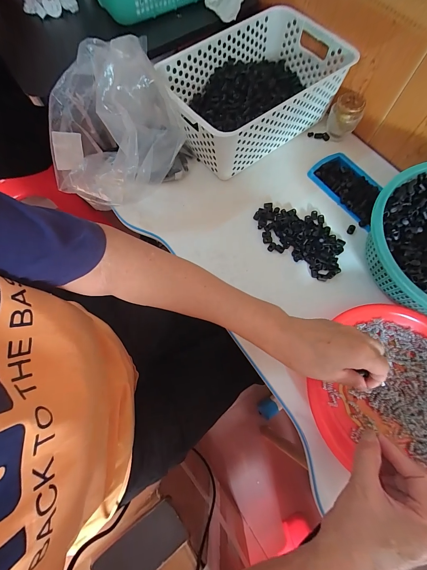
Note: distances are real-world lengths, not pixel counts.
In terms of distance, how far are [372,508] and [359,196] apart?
451 millimetres

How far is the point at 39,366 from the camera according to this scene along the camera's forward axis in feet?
0.708

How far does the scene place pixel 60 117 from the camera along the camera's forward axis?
0.414 metres

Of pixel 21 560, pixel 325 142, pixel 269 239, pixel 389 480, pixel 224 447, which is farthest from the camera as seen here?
pixel 224 447

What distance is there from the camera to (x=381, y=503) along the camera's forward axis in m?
0.208

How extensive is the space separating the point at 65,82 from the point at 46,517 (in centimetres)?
52.9

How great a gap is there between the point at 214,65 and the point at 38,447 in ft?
2.147

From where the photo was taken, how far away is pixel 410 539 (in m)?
0.198

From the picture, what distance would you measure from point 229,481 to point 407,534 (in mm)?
821

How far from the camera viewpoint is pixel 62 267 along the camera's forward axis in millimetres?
238

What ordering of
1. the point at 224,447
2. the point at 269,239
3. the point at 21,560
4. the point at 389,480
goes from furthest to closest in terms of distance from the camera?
the point at 224,447 > the point at 269,239 > the point at 389,480 > the point at 21,560

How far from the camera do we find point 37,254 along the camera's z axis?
0.701ft

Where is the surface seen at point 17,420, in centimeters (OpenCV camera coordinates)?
(-13.5, 9.3, 17.3)

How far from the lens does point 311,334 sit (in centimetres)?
26.6

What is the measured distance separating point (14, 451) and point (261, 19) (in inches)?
29.99

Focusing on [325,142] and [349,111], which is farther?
[325,142]

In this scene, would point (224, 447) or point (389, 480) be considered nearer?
point (389, 480)

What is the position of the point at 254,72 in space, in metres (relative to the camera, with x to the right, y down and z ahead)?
(0.083, -0.427, 0.506)

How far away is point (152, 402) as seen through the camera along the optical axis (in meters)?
0.444

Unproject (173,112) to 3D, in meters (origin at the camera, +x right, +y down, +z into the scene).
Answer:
(-0.065, -0.281, 0.411)

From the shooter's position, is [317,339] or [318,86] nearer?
[317,339]

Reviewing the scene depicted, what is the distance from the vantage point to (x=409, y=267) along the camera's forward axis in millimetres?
326

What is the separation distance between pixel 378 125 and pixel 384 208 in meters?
0.255
